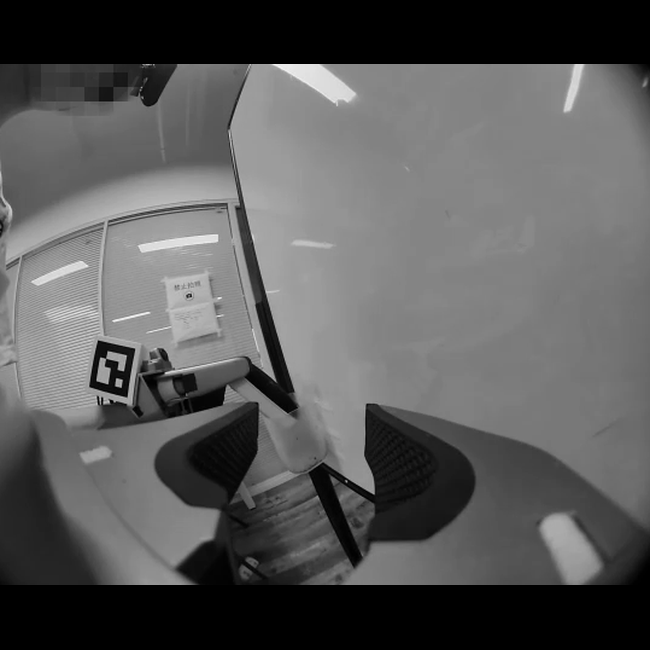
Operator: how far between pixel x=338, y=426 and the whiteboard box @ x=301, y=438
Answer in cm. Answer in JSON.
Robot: {"result_cm": 5.2}
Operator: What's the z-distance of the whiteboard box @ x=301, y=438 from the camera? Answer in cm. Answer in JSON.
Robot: {"result_cm": 21.7}
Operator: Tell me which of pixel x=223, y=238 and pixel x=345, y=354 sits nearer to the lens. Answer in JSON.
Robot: {"result": "pixel x=345, y=354"}
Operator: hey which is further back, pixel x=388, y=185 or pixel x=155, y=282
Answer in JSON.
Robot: {"result": "pixel x=155, y=282"}
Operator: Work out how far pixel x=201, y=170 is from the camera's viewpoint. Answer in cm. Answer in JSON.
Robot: {"result_cm": 120.1}
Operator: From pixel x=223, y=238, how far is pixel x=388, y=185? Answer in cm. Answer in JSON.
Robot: {"result_cm": 155.4}
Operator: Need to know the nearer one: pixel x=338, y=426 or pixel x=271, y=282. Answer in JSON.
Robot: {"result": "pixel x=338, y=426"}
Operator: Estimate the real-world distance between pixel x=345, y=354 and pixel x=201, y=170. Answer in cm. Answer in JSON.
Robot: {"result_cm": 216.6}
